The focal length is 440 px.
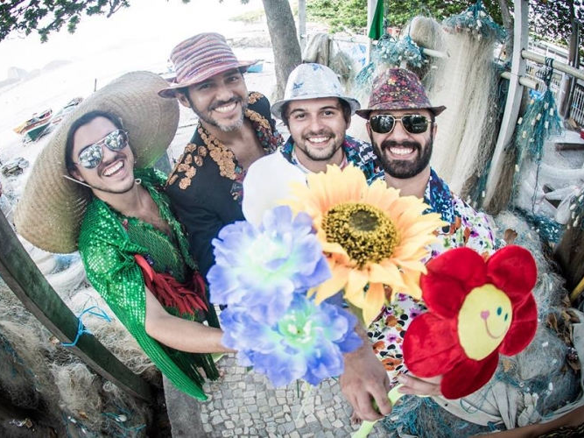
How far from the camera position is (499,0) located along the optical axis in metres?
2.96

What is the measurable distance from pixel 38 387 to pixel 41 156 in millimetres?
1756

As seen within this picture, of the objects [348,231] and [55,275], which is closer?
[348,231]

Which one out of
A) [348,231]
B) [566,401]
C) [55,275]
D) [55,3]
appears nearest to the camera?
[348,231]

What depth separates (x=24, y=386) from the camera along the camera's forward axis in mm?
2669

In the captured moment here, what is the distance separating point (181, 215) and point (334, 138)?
76cm

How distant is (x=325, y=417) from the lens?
9.45 feet

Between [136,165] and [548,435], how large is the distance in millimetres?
2006

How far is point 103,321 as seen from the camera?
311 cm

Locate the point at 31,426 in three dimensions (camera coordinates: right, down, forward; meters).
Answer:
(-1.68, 1.34, 2.80)

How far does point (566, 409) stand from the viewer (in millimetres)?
2760

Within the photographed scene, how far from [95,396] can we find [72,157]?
1.70 meters

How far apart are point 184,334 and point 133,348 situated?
5.27 feet

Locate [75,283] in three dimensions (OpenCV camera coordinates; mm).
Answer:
(-1734, 516, 3480)

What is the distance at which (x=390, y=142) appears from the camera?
5.66 ft

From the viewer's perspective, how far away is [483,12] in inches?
117

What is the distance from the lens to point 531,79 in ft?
9.85

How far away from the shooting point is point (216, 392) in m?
3.06

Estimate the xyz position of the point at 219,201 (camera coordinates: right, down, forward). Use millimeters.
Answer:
(-299, -70, 1806)

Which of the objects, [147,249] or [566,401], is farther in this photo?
[566,401]

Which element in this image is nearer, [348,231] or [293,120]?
[348,231]

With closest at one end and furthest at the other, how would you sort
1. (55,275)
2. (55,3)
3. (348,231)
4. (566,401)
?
(348,231) → (55,3) → (566,401) → (55,275)

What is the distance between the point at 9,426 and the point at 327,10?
3.18m
